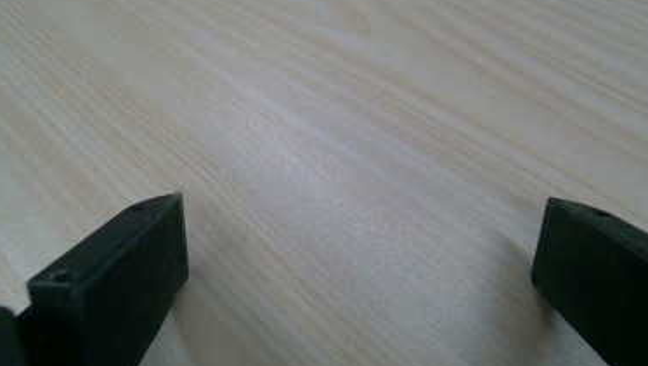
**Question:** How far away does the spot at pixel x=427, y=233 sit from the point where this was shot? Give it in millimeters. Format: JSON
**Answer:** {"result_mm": 104}

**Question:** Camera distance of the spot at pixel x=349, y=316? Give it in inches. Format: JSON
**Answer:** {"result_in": 4}

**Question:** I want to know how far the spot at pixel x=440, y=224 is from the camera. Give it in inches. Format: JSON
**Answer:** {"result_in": 4}

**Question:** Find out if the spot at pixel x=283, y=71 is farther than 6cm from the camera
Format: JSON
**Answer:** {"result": true}

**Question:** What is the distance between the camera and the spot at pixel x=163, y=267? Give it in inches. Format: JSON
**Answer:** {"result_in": 3}

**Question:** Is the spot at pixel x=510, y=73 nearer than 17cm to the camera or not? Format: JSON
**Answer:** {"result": true}

